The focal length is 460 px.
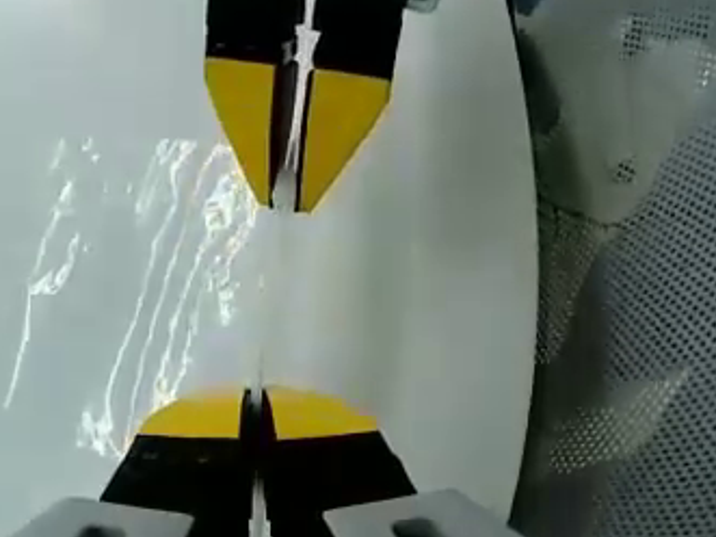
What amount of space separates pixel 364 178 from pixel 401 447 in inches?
4.89

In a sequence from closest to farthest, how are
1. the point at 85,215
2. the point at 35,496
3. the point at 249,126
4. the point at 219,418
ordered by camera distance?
the point at 219,418 < the point at 249,126 < the point at 35,496 < the point at 85,215

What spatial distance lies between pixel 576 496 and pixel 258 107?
19.4cm

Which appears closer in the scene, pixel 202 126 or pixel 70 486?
pixel 70 486

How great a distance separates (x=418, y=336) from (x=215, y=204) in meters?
0.117

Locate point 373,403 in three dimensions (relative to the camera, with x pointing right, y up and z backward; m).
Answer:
(0.008, -0.055, -0.181)

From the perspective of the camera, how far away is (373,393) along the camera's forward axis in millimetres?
183

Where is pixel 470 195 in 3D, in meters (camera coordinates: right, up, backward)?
(0.054, 0.032, -0.214)

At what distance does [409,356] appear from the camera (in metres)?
0.188

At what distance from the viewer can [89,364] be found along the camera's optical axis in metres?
0.187

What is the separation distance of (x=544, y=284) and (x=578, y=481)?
93 mm

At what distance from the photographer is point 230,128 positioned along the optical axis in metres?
0.123

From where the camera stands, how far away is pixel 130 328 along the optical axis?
0.638 feet

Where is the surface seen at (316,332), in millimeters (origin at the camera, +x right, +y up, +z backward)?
(-17, -27, -193)

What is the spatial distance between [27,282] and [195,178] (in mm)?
113

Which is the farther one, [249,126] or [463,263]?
[463,263]

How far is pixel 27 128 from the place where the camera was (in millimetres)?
247

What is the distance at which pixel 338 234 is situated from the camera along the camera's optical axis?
0.210 metres

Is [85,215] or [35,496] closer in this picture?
[35,496]

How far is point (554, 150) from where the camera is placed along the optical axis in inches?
9.04

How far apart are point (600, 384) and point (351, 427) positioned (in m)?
0.134

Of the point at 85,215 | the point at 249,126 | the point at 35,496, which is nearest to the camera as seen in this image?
the point at 249,126

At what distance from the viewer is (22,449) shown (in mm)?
169
